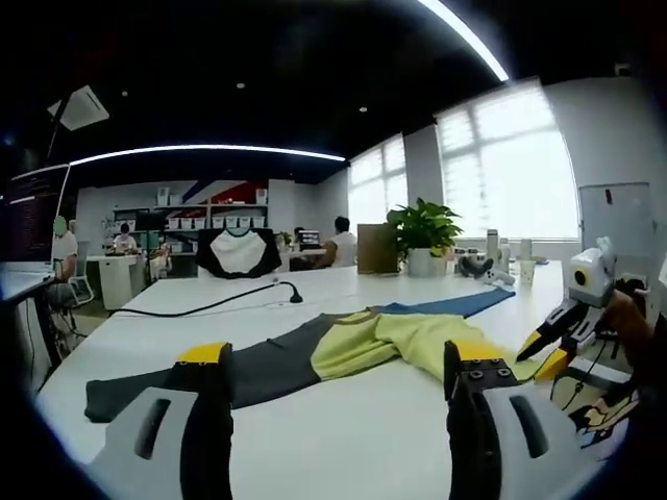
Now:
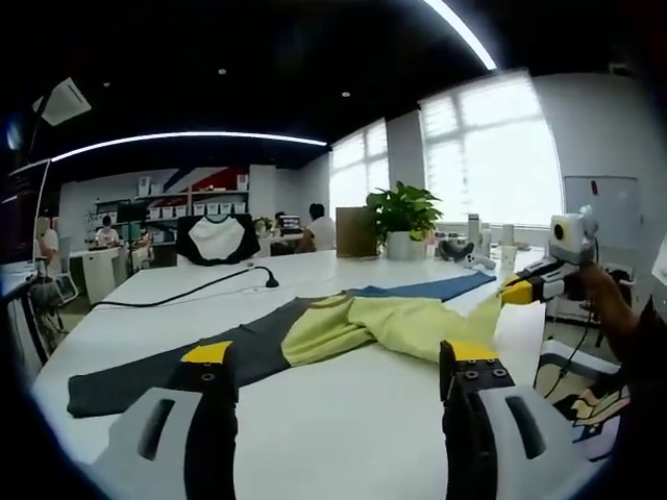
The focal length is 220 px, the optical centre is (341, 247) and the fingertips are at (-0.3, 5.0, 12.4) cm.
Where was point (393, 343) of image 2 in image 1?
[418, 359]
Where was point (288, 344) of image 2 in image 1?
[317, 358]
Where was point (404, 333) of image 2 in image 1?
[429, 350]
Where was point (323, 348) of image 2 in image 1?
[351, 363]
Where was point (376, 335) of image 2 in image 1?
[402, 351]
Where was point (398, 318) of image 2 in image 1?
[423, 334]
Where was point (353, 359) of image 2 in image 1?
[380, 374]
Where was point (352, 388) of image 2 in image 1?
[380, 401]
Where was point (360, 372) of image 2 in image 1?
[387, 386]
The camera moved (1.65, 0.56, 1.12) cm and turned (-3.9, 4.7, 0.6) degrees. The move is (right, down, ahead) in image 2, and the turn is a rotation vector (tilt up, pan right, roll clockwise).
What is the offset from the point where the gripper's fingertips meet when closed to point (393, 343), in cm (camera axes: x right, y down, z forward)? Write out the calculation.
In image 1: (418, 359)
Lens distortion: too large to triangulate
Depth by eye ≈ 25.7 cm
Right of the camera ≈ 6.7 cm
Down from the camera ≈ 12.3 cm
From the fingertips = (right, down, depth) - fingertips = (6.7, 12.3, 25.7) - (-0.3, 5.0, 12.4) = (7.0, 7.3, 13.3) cm
Between the fingers? no
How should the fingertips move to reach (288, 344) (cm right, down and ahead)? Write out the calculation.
In image 1: (317, 358)
Lens distortion: too large to triangulate
Depth by eye ≈ 26.4 cm
Right of the camera ≈ -7.0 cm
Down from the camera ≈ 12.8 cm
From the fingertips = (right, down, depth) - fingertips = (-7.0, 12.8, 26.4) - (-0.3, 5.0, 12.4) = (-6.7, 7.8, 14.0) cm
Between the fingers? no
